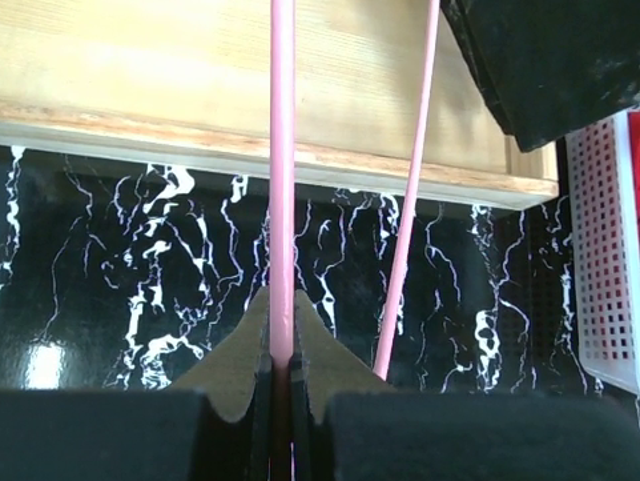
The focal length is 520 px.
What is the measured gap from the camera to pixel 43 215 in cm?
39.3

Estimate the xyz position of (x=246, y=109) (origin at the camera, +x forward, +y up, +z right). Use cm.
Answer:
(45.7, 11.6, -6.5)

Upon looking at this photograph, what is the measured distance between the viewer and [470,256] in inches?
20.00

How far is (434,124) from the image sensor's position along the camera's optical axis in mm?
518

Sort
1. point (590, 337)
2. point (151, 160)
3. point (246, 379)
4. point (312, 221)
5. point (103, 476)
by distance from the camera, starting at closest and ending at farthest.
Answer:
1. point (103, 476)
2. point (246, 379)
3. point (151, 160)
4. point (312, 221)
5. point (590, 337)

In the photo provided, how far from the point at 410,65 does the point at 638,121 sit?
0.211 meters

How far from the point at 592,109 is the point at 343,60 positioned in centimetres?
24.5

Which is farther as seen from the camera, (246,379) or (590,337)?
(590,337)

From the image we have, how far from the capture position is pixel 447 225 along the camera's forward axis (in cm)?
50.7

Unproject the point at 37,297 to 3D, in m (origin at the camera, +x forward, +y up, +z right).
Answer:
(0.380, -0.043, -0.213)

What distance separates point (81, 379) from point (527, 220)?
0.439 m

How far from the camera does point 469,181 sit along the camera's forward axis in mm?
463

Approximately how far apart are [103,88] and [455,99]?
13.32 inches

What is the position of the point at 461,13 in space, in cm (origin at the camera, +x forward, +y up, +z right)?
(39.0, 17.0, 10.6)

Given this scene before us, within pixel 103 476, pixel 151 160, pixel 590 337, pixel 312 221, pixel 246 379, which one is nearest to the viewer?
pixel 103 476

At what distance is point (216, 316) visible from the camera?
420 millimetres

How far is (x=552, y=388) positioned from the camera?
1.669 feet

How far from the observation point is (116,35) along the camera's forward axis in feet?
1.418

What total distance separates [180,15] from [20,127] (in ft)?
0.581

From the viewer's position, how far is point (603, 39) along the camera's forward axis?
0.308 meters

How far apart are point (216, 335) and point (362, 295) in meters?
0.366

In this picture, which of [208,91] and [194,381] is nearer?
[194,381]

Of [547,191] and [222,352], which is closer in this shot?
[222,352]
